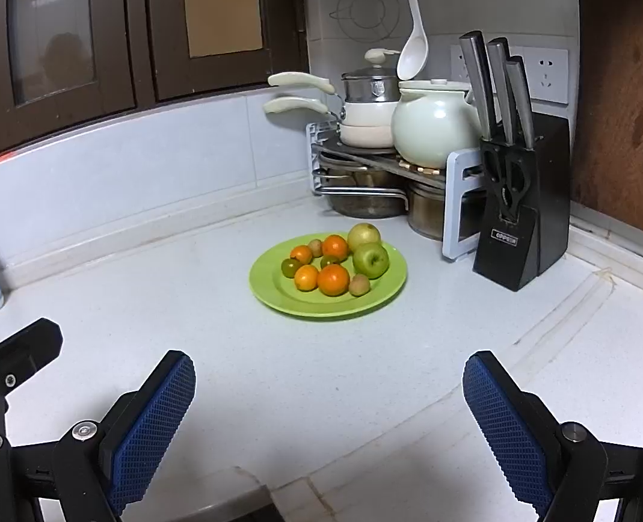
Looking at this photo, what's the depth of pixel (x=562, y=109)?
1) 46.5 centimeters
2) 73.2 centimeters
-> 1
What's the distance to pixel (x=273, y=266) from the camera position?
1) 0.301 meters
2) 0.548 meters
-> 2
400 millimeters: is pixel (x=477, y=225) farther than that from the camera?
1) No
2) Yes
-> 2
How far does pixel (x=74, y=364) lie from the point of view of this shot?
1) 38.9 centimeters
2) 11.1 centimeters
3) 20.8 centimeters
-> 1
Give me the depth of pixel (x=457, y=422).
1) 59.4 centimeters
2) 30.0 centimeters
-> 2
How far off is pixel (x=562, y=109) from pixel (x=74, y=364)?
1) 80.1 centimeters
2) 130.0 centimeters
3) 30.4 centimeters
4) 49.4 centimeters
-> 1
